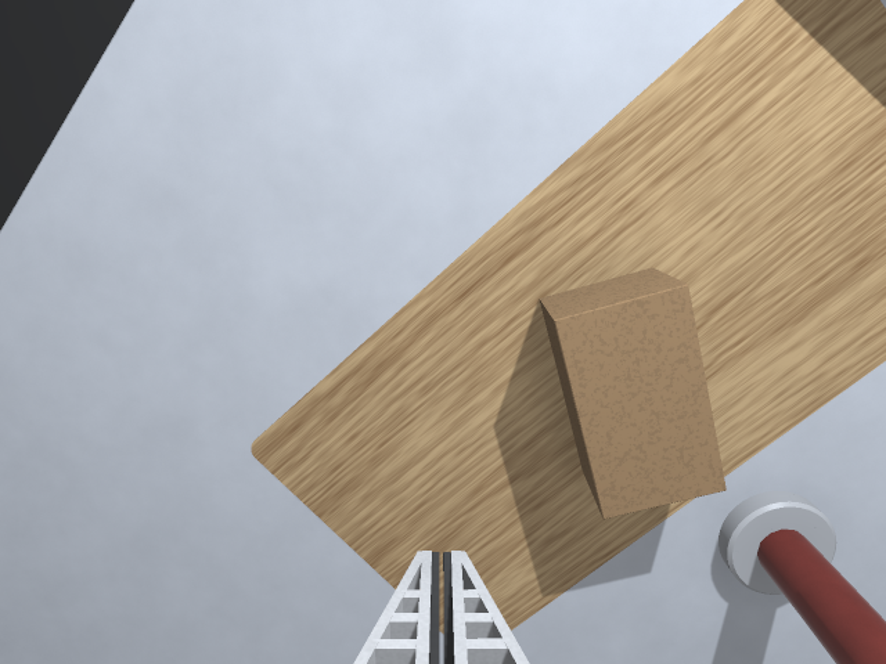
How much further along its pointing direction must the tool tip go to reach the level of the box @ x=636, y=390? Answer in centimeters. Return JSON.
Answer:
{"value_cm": 26.2}
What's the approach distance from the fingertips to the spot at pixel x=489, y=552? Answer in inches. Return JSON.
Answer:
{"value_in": 13.0}
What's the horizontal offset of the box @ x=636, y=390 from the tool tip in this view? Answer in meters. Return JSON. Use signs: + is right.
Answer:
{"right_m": 0.133}
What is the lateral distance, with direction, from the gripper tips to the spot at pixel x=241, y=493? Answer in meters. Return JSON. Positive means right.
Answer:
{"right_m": -0.175}
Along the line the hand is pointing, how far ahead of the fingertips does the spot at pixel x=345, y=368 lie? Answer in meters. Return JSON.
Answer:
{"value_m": 0.341}
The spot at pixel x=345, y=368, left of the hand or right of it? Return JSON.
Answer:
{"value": "left"}
